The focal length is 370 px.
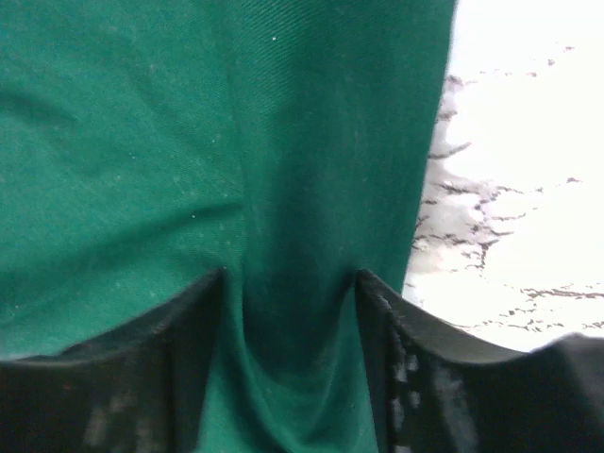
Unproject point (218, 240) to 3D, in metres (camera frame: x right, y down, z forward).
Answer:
(-0.042, 0.005, 0.178)

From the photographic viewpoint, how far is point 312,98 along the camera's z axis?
0.385 ft

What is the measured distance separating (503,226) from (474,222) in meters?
0.011

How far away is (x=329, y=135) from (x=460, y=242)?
3.18 inches

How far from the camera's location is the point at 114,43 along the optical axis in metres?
0.159

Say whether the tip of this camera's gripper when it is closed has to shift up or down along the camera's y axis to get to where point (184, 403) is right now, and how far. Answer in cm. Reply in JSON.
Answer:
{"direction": "down", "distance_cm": 2.6}

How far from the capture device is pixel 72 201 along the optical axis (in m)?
0.192

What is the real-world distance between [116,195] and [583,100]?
7.93 inches

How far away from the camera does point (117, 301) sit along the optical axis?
0.201 m

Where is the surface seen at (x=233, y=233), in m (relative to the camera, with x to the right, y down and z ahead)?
(-0.034, 0.002, 0.176)

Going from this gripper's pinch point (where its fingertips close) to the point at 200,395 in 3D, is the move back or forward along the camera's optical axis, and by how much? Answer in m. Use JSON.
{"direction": "back", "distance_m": 0.038}

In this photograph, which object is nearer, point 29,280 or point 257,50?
point 257,50

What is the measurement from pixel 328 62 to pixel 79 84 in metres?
0.129

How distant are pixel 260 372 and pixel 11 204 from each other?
0.533 feet

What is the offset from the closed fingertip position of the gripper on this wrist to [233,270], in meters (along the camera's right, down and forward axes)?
(-0.028, 0.000, 0.029)

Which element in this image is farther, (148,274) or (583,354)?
(148,274)

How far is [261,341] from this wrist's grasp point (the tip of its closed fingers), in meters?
0.029

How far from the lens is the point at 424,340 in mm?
76

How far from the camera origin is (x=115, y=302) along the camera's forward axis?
7.93 inches

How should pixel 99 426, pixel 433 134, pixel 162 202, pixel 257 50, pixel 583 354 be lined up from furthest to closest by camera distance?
pixel 162 202
pixel 433 134
pixel 257 50
pixel 99 426
pixel 583 354

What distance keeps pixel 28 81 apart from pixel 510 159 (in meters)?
0.220

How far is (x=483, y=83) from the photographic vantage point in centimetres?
13.3

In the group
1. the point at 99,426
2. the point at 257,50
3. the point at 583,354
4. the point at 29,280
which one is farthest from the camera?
the point at 29,280

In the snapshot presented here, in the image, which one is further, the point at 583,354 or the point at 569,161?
the point at 569,161

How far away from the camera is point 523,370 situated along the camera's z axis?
4.0 centimetres

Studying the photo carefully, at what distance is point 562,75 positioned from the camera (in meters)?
0.124

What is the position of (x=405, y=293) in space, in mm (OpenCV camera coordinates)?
(50, 32, 184)
